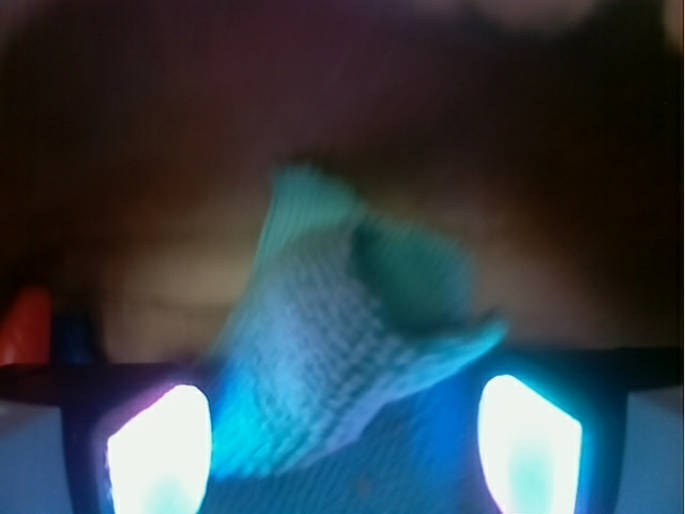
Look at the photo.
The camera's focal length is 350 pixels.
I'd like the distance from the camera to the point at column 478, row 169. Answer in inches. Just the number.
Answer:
4.0
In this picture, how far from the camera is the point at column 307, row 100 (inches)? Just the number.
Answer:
4.1
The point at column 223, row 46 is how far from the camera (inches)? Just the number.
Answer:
4.0
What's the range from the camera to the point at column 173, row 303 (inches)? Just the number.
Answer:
4.2
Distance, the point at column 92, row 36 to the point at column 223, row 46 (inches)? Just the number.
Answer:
1.7
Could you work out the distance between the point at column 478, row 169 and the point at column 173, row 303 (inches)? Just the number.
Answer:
3.9
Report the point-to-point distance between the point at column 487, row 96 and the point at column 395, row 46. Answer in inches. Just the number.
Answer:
1.2
